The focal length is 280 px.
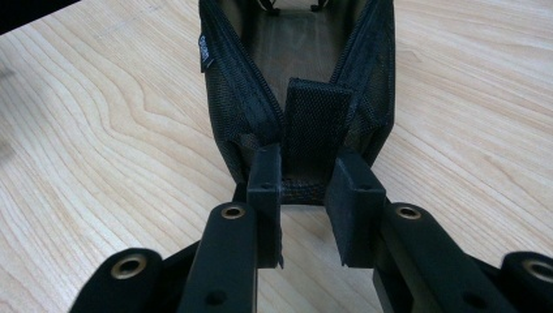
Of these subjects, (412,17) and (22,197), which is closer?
(22,197)

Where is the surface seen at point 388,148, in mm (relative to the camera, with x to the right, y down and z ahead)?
(66, -5, 168)

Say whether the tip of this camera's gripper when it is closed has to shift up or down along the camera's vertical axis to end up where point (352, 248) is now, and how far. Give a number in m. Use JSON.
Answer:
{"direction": "down", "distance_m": 0.019}

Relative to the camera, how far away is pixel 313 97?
7.9cm

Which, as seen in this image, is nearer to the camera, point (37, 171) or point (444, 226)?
point (444, 226)

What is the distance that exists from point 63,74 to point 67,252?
15.9 centimetres

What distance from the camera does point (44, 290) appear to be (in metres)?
0.134

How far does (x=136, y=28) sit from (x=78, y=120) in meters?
0.116

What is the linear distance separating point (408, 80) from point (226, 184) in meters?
0.145

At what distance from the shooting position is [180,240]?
0.144 meters

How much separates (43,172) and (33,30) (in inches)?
7.50

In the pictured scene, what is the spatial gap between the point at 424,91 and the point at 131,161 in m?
0.197

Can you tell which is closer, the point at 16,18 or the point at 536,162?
the point at 536,162

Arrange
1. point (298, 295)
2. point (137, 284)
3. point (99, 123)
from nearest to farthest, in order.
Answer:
point (137, 284) → point (298, 295) → point (99, 123)

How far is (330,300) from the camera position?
12.4cm

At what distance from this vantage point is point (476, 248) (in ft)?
0.434

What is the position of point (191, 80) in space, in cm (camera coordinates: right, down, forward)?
(-6.4, -5.8, 21.5)

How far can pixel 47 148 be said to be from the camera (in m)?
0.186

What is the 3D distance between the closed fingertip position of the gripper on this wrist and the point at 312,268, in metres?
0.051

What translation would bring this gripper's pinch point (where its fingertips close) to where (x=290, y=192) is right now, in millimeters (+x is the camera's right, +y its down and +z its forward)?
(-3, 8, 4)

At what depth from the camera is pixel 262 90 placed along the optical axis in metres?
0.092

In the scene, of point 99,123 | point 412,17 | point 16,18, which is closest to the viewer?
point 99,123

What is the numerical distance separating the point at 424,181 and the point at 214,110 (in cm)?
12.0

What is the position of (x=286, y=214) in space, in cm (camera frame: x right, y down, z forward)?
(0.5, 3.0, 14.7)

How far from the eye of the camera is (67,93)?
0.711ft

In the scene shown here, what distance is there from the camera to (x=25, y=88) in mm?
224

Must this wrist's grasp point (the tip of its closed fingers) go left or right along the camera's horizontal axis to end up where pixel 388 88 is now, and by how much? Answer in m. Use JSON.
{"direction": "right", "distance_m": 0.029}
